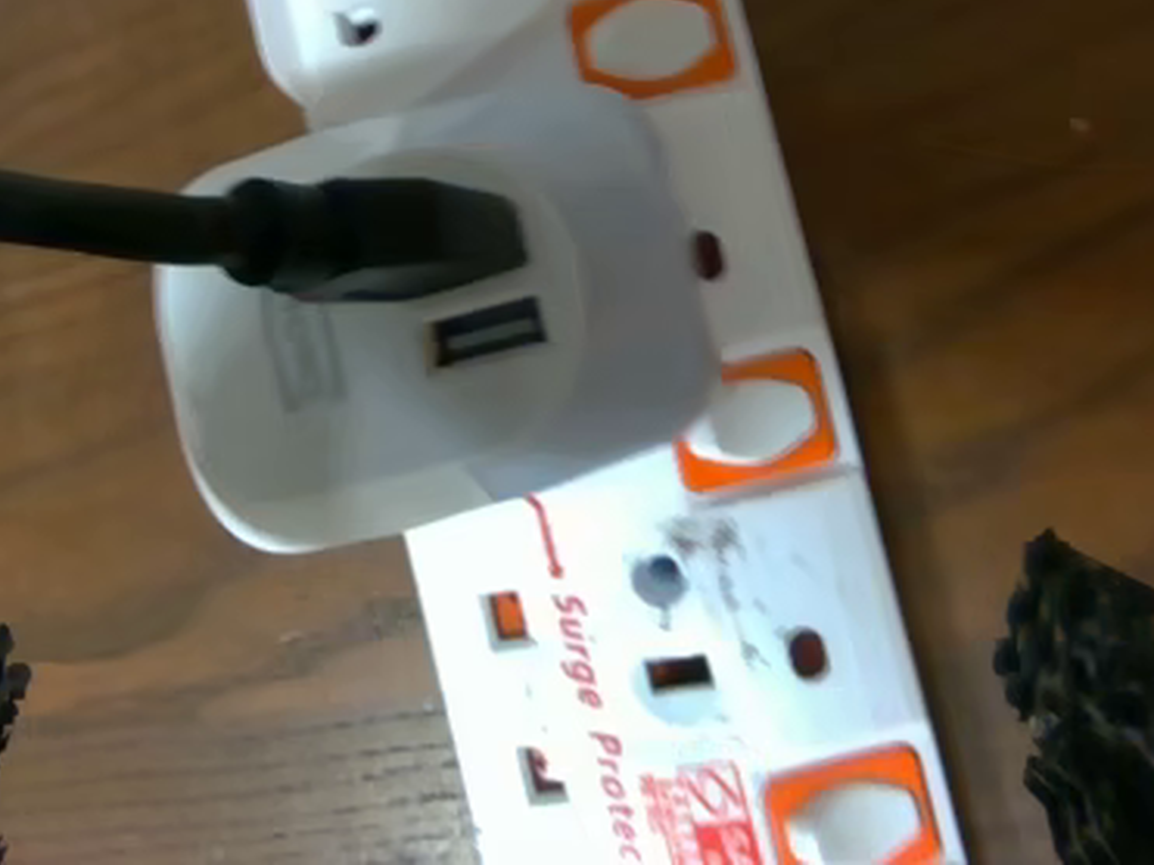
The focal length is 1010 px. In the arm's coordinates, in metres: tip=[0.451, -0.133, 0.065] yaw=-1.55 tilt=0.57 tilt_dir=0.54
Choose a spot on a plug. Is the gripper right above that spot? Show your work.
Plug: pixel (381, 415)
Spot straight below the gripper: (568, 569)
Error right in the picture ≈ -0.015 m
Error up in the picture ≈ 0.022 m
Picture right, in the arm's axes = (cos(yaw), sin(yaw)) = (cos(-1.55), sin(-1.55)) = (0.021, -1.000)
Picture up, in the arm's axes = (-sin(yaw), cos(yaw)) = (1.000, 0.021)
Move = error right × picture right + error up × picture up = -0.015 × (0.021, -1.000) + 0.022 × (1.000, 0.021) = (0.022, 0.015) m
Goal = tip + move = (0.451, -0.133) + (0.022, 0.015) = (0.473, -0.118) m
Distance to move = √(0.022² + 0.015²) = 0.027 m
Lined up (within 0.02 m)? 0.027 ≥ 0.02, so no
